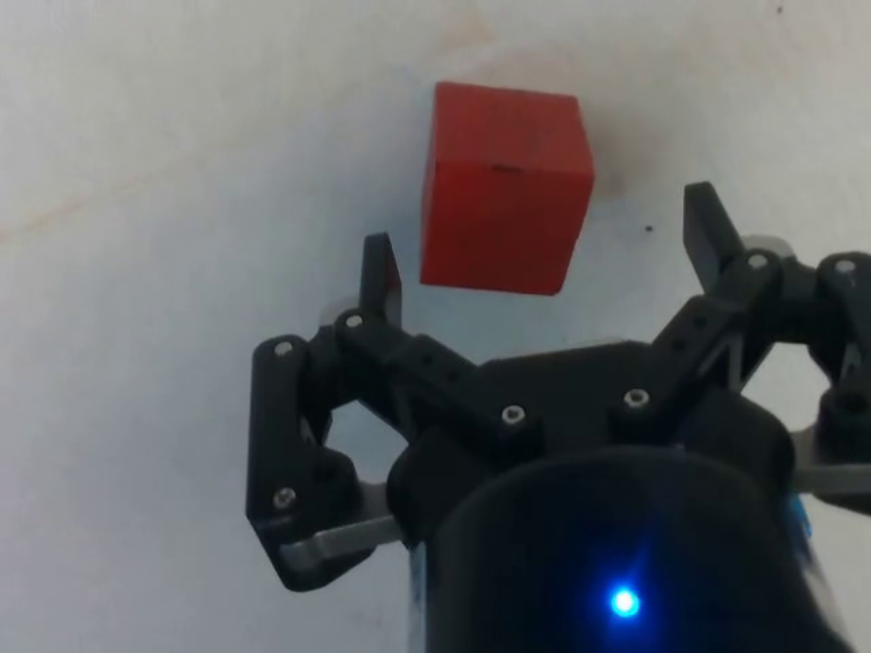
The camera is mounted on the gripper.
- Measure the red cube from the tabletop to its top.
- As it sits, the red cube is 5.3 cm tall.
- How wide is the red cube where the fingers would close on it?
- To grasp the red cube, the gripper must open about 4.9 cm.
